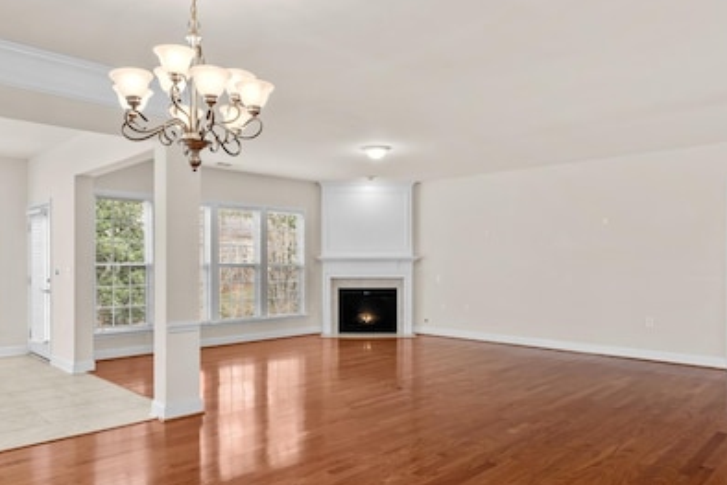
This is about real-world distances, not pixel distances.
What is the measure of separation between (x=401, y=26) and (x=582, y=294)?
543cm

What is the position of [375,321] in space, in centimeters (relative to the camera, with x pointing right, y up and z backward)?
(19, -139, -919)

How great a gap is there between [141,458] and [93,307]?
3293mm

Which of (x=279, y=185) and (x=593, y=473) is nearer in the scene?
(x=593, y=473)

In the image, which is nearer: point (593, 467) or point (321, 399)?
point (593, 467)

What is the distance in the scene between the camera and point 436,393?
200 inches

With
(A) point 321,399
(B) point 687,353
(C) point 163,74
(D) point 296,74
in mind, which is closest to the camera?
(C) point 163,74

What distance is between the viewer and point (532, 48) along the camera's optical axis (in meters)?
3.61

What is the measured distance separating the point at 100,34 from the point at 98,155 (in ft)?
7.79

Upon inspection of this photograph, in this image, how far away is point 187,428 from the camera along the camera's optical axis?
3951 mm

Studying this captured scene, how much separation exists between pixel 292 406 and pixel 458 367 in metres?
2.44

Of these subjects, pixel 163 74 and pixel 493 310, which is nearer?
pixel 163 74

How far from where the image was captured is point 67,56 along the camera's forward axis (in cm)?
356

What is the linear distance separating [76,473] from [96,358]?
3.91 metres

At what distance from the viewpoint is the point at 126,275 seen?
6999mm

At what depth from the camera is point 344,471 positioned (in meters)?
3.16

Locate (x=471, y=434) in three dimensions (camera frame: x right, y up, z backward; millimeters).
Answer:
(784, -1414, -3890)

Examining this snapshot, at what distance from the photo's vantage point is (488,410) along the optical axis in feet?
14.9

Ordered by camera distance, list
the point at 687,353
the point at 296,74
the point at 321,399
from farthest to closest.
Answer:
1. the point at 687,353
2. the point at 321,399
3. the point at 296,74

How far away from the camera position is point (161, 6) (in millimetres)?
2898

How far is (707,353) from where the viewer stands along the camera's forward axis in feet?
21.1

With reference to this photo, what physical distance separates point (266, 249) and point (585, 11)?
6.36 metres

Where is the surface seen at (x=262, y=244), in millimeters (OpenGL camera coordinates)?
(-1647, -43, -8574)
